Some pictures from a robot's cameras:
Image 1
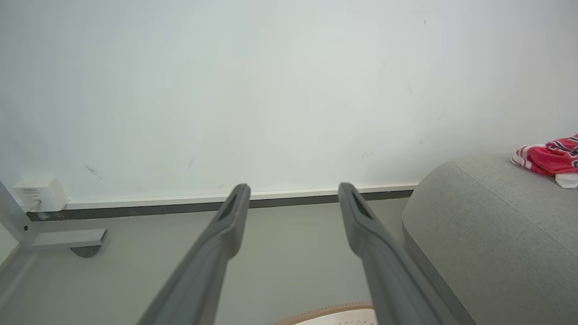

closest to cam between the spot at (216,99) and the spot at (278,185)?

the spot at (216,99)

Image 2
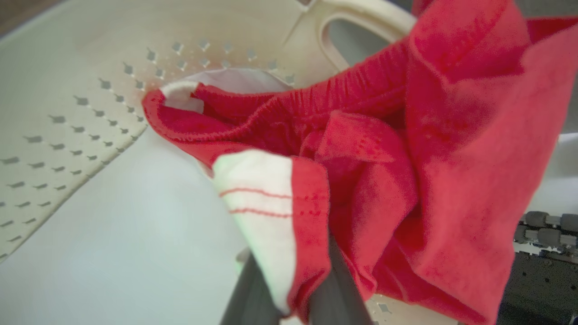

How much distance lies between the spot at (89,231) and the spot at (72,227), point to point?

0.4 inches

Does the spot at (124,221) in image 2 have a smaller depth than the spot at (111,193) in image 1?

yep

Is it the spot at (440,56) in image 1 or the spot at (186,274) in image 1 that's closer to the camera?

the spot at (186,274) in image 1

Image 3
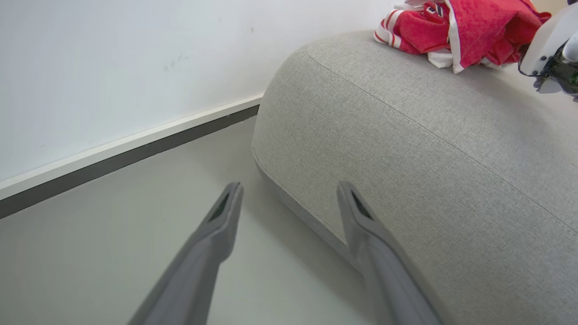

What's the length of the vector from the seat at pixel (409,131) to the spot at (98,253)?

19.8 inches

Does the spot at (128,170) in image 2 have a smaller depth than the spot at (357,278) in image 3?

yep

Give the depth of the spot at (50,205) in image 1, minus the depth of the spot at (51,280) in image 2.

17.5 inches

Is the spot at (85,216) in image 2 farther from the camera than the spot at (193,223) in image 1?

nope

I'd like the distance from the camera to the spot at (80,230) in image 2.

5.8 inches

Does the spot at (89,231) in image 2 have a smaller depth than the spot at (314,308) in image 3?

yep

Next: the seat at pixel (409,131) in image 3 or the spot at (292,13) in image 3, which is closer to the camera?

the seat at pixel (409,131) in image 3

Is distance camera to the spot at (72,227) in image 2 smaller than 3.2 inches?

nope

